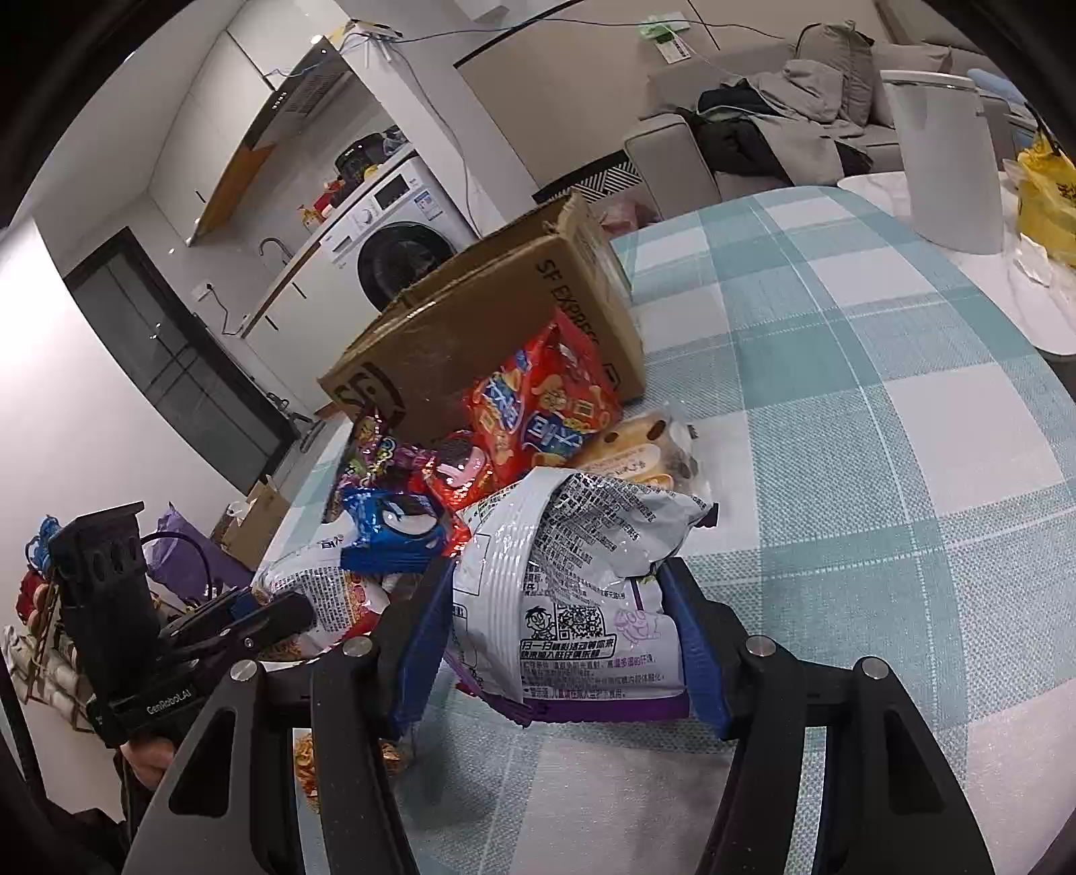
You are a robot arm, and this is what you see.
Relative to the red cone-snack bag at (551, 396), the cardboard box at (248, 539) is on the left in the image.
With the washing machine at (405, 226) as reference, camera depth of the red cone-snack bag at (551, 396): closer.
The vertical direction in the picture that takes the washing machine at (405, 226) to the cardboard box at (248, 539) is down.
